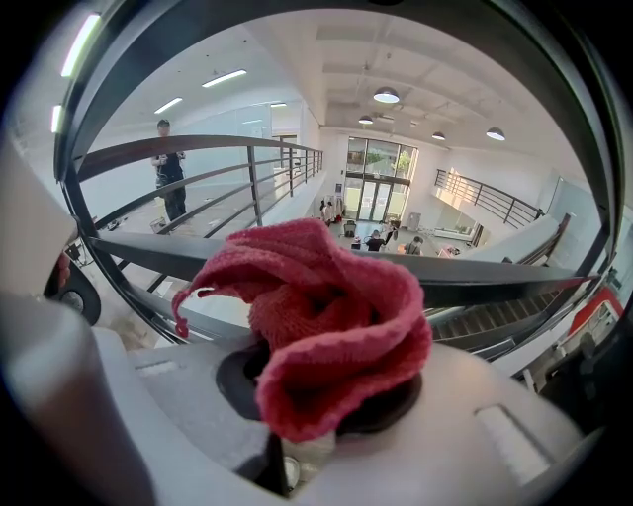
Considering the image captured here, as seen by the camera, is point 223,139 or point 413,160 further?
point 413,160

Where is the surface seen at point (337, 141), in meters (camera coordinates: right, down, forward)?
(0.730, -4.550, 5.591)

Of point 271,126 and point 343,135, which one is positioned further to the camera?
point 343,135

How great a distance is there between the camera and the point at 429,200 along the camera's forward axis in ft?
21.106

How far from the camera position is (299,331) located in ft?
0.267

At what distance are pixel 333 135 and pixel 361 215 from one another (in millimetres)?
4095

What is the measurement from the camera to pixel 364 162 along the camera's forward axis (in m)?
6.140

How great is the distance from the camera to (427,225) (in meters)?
7.192

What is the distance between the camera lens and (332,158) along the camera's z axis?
19.677 feet

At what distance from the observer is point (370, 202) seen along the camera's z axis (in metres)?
7.157

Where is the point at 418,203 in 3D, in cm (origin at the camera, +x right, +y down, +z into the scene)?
(502.9, -225.9, 663.7)

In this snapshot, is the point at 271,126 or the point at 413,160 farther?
the point at 413,160

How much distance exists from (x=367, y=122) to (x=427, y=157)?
3.721 m

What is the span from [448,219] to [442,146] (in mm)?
4081

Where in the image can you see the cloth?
(326, 316)

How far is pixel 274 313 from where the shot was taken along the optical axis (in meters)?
0.085

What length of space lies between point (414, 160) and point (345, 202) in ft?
12.970

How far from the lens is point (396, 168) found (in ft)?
20.138
